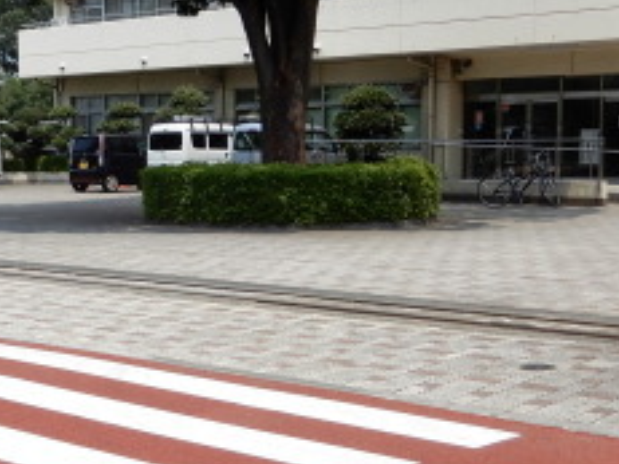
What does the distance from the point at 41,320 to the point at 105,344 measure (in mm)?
1268

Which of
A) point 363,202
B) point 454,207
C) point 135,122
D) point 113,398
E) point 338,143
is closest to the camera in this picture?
point 113,398

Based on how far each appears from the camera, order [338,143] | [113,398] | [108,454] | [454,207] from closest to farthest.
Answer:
[108,454] < [113,398] < [454,207] < [338,143]

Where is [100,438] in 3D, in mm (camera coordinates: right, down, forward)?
(-1062, 1051, 5814)

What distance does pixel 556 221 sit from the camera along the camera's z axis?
20.9 m

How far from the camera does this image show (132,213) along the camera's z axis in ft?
72.8

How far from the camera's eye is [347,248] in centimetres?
1541

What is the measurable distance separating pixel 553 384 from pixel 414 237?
32.3ft

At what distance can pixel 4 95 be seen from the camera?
5167 cm

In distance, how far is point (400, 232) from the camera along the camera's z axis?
18.0 meters

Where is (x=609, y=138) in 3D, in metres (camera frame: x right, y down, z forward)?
(7.66, -2.44, 31.03)

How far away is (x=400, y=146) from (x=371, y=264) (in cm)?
1770

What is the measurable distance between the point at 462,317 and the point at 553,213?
13.8 metres

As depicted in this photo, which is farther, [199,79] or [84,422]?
[199,79]

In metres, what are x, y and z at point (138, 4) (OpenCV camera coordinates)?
(-6.08, -8.11, 40.52)

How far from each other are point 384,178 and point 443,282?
660cm

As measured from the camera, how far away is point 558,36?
1178 inches

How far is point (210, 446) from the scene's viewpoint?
18.8 ft

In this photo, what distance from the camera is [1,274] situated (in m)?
12.7

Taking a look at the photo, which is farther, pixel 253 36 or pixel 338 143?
pixel 338 143

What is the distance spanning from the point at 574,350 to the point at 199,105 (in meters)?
29.4

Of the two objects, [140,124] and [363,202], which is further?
[140,124]

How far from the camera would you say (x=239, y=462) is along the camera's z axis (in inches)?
215
